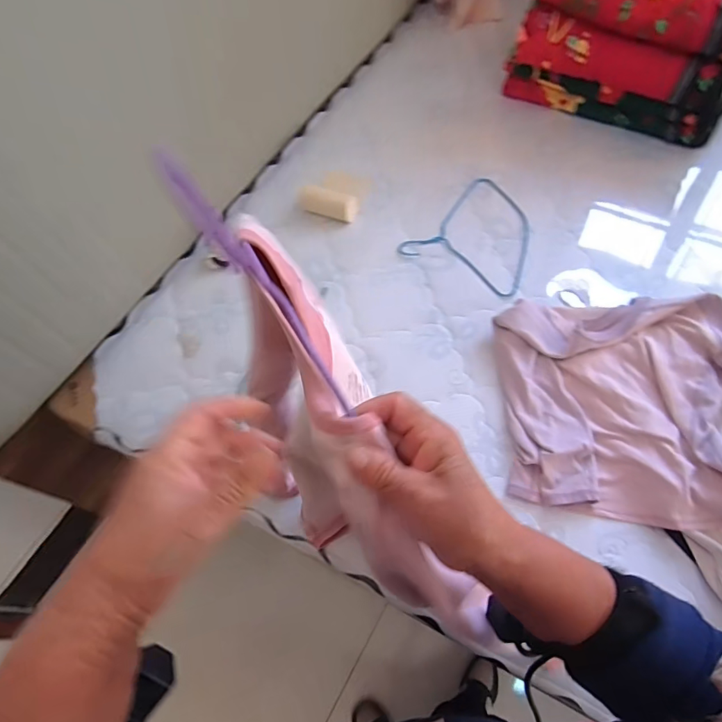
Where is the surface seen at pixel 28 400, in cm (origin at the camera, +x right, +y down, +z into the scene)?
(-59.0, 8.5, 94.6)

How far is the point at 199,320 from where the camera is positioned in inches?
41.04

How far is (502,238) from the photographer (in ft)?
3.402

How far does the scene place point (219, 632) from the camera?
0.964m

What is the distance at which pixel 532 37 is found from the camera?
44.10 inches

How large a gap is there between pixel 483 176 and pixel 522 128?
251mm

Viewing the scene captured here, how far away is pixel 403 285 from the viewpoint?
1011mm

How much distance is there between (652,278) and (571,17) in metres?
0.601

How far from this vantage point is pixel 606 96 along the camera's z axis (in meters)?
1.110

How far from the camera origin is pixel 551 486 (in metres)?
0.725

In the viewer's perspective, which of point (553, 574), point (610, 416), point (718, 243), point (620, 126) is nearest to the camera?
point (553, 574)

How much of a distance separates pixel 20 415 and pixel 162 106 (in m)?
0.637

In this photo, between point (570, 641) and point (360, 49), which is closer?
point (570, 641)

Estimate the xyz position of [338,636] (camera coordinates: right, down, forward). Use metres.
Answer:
(-0.048, 0.637, 1.009)

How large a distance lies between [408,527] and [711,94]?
4.071 ft

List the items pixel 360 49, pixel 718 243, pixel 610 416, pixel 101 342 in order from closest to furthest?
pixel 610 416, pixel 101 342, pixel 360 49, pixel 718 243

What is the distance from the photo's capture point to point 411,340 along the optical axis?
943mm

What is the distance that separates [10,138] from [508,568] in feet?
3.259

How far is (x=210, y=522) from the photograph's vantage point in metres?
0.223

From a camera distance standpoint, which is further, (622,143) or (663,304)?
(622,143)

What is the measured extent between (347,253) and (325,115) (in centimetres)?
47.1

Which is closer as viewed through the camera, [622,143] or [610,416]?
[610,416]

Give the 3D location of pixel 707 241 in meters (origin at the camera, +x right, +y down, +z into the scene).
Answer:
(1.437, -0.488, 1.792)
